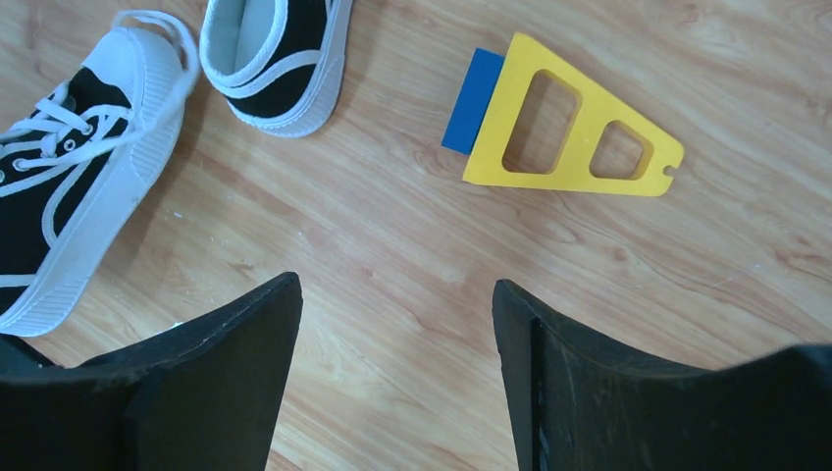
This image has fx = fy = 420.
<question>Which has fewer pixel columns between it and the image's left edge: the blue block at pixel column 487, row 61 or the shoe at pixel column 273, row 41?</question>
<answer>The shoe</answer>
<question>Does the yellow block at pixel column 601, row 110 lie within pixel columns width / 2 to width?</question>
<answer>Yes</answer>
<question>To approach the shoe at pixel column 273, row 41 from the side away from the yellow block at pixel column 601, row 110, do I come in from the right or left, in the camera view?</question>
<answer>Left</answer>
